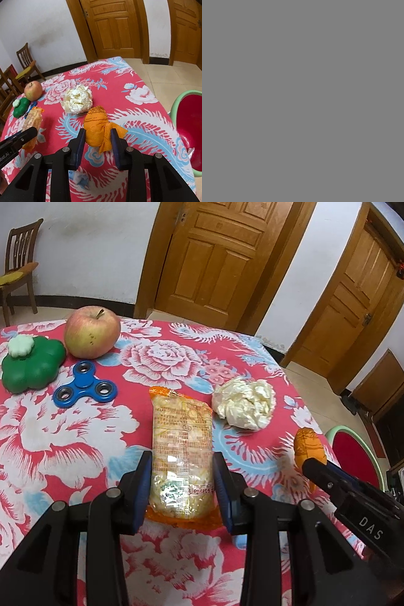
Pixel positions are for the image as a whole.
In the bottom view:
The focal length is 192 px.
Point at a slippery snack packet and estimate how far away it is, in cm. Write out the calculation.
Position in the image: (181, 451)
Endpoints: (152, 453), (212, 453)
Size in pixels = 212 - 152 = 60 px
Physical size: about 3.8 cm
Depth = focal length * physical size / size in pixels = 192 * 3.8 / 60 = 12.2 cm
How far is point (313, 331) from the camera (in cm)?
145.4
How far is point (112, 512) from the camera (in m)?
0.066
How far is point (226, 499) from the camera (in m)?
0.078
